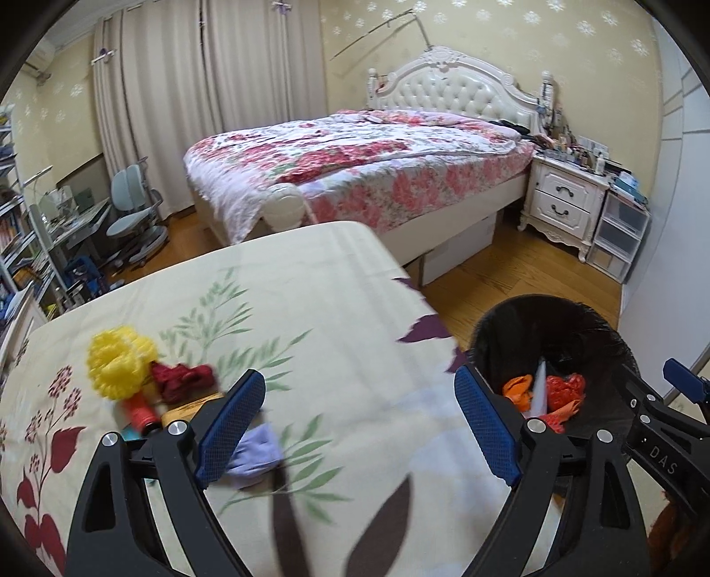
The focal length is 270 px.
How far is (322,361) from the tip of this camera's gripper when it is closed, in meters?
0.075

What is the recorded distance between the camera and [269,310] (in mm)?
244

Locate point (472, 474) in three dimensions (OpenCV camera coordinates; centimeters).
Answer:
(7.1, 10.7, 13.0)

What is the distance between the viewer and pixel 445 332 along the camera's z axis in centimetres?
21.9

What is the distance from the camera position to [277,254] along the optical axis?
0.319 meters

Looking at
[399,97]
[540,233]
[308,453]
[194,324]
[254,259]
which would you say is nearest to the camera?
[308,453]

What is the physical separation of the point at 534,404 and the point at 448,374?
239 mm

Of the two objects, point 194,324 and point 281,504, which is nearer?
point 281,504

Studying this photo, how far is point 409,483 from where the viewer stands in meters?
0.130

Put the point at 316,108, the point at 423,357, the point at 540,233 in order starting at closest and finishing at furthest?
the point at 423,357, the point at 540,233, the point at 316,108

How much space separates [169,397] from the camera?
15.2 centimetres

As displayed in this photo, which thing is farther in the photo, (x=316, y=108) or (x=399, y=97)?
(x=316, y=108)

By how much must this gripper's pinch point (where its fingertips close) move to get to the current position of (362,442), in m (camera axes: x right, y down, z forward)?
(0.004, 0.054, 0.021)

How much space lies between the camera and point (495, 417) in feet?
0.246

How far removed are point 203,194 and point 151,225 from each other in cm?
168.6

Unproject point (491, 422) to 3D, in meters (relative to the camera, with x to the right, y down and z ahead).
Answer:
(0.045, 0.041, 0.076)

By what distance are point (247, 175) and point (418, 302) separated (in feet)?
1.955

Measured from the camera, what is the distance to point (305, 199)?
581mm

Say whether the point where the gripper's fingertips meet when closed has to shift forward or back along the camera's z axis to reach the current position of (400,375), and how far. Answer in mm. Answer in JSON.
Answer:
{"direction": "forward", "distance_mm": 58}

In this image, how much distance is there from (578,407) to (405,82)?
9.192 ft

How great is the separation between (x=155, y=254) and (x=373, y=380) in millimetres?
2363

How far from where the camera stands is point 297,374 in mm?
191

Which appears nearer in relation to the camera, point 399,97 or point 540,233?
point 540,233

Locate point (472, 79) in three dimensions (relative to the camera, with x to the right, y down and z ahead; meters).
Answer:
(0.929, -1.760, 1.508)

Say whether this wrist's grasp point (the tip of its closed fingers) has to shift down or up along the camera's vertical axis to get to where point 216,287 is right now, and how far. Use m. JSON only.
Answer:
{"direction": "up", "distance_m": 0.047}

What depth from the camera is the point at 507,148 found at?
110.2 centimetres

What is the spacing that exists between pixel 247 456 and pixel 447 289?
1.203 metres
